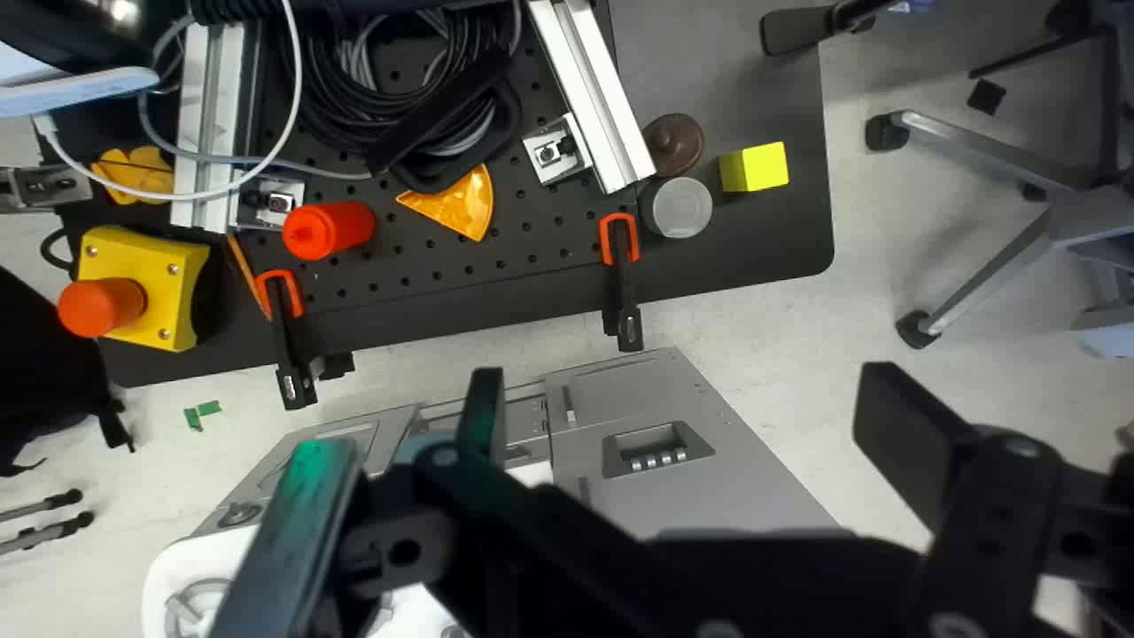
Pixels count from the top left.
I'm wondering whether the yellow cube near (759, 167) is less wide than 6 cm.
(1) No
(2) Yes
2
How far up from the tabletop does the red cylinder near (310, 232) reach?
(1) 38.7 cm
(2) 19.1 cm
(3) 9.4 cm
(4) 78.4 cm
3
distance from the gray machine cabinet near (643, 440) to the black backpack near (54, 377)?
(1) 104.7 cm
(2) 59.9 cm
1
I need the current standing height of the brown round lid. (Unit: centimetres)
1.8 cm
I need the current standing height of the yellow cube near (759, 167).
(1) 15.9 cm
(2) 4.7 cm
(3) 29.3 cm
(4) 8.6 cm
2
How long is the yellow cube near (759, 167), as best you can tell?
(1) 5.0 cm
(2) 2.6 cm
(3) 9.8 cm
1
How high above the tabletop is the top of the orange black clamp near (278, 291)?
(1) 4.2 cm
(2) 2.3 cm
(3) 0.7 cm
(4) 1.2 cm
1
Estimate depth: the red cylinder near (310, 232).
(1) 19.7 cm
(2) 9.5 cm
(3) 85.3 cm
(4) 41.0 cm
4
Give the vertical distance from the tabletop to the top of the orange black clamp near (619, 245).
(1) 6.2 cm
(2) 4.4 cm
2
